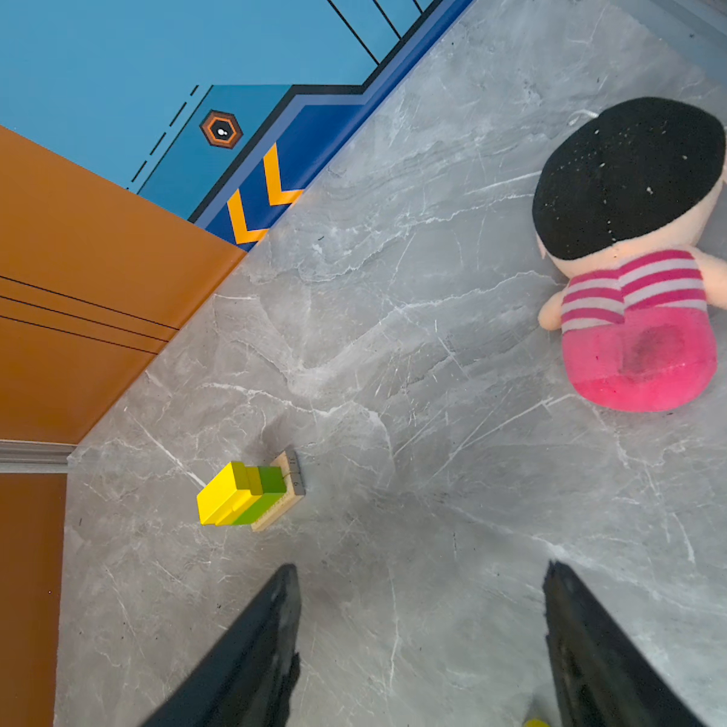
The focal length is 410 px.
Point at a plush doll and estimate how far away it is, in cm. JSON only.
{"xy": [631, 183], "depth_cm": 22.8}
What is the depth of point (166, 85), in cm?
45.1
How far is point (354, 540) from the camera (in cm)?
38.7
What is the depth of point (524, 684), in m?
0.281
